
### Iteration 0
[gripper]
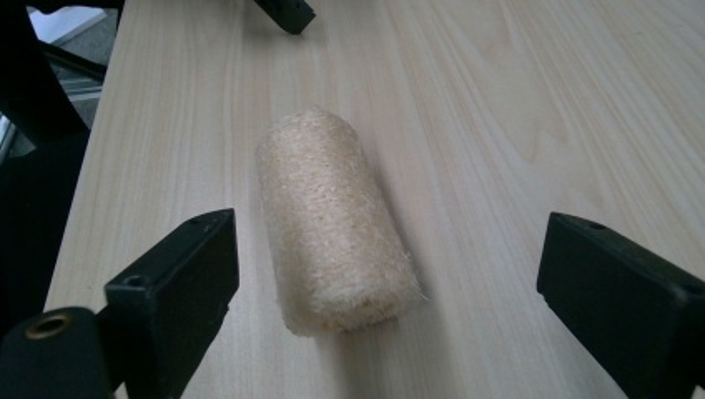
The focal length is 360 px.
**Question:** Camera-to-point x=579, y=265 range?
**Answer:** Point x=579, y=265 sits about 7.9cm away.

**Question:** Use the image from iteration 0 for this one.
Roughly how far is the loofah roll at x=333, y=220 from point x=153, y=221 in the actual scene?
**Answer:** Around 11.0cm.


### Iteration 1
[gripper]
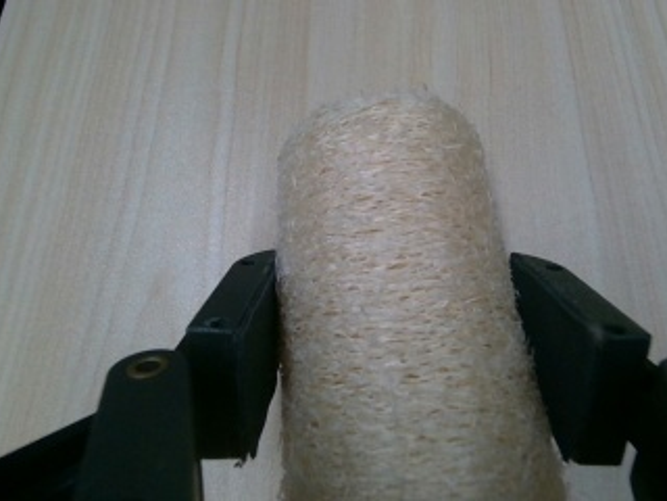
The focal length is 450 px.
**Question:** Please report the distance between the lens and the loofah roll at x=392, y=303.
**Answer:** Maybe 6.3cm.

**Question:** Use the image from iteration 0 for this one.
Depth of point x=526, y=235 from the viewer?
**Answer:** About 16.4cm from the camera.

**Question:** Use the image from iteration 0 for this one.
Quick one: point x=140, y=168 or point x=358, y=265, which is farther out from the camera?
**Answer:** The more distant is point x=140, y=168.


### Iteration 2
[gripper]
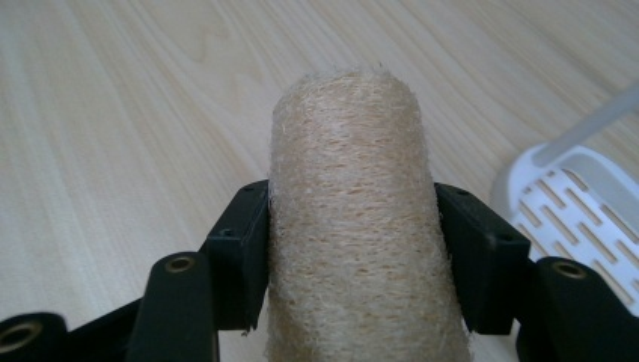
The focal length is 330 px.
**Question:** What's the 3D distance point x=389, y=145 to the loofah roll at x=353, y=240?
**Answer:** 2.1cm

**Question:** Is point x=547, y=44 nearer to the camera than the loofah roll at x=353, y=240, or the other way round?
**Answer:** The loofah roll at x=353, y=240 sits closer.


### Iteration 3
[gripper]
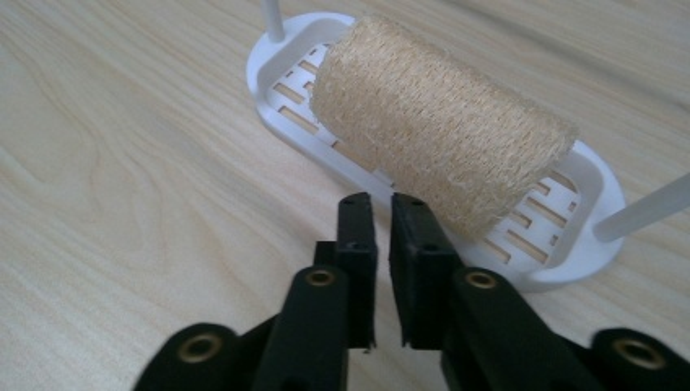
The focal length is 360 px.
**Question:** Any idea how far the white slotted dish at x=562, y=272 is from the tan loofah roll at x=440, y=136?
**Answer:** About 6.5cm, straight-line.

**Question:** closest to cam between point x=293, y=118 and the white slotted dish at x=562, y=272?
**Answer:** The white slotted dish at x=562, y=272 is closest.

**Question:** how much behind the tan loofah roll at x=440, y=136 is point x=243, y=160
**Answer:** 4.9cm.

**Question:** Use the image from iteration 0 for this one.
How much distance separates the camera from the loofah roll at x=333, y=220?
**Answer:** 11.8cm, roughly.

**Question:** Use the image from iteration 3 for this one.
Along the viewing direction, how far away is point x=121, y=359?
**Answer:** Its depth is about 12.5cm.

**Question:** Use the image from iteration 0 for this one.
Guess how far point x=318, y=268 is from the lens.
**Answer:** The camera is 11.2cm from point x=318, y=268.

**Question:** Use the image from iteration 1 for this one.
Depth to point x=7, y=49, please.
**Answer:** Roughly 15.4cm.

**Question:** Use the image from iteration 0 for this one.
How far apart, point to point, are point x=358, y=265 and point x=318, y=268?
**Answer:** The distance is about 1.3cm.

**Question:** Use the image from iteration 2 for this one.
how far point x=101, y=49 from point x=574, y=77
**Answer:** Best guess: 28.7cm.

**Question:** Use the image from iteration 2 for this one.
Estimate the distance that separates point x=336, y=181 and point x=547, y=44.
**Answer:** Around 22.4cm.

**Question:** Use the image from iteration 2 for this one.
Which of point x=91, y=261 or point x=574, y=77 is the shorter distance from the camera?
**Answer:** It's point x=91, y=261.

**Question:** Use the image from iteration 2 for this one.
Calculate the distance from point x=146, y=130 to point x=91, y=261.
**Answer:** About 6.9cm.

